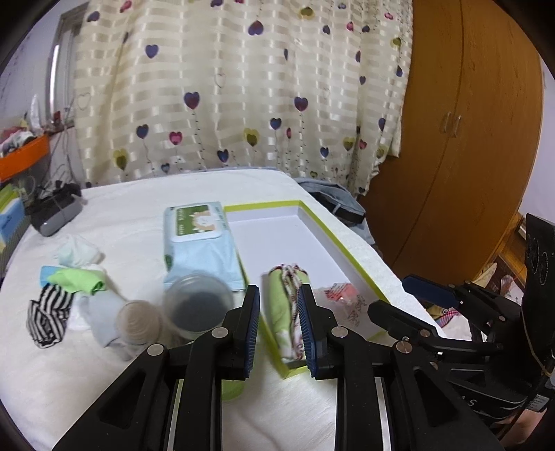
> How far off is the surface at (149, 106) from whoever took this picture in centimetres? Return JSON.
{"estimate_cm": 48.0}
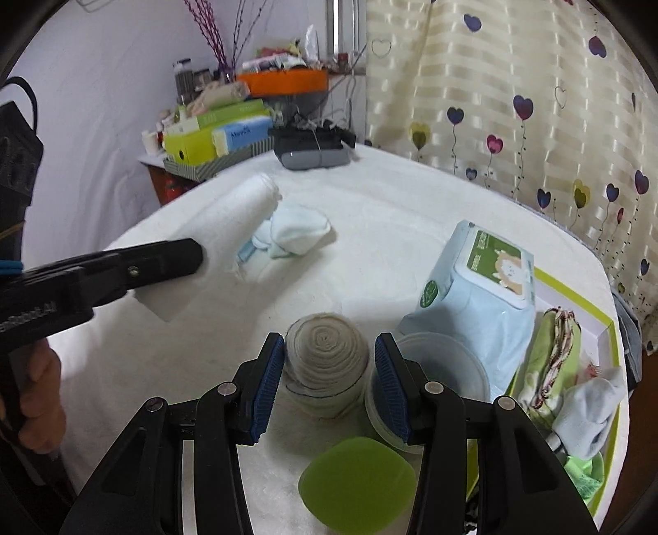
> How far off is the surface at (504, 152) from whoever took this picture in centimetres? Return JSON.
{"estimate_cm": 46.4}
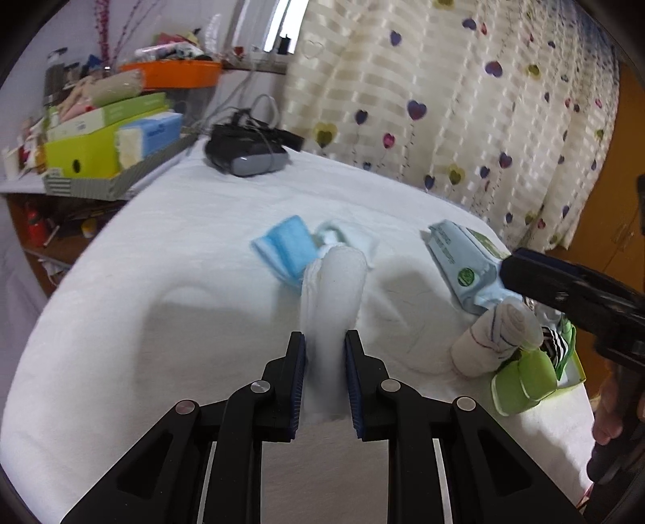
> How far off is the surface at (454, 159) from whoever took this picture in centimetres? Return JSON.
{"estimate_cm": 68.1}
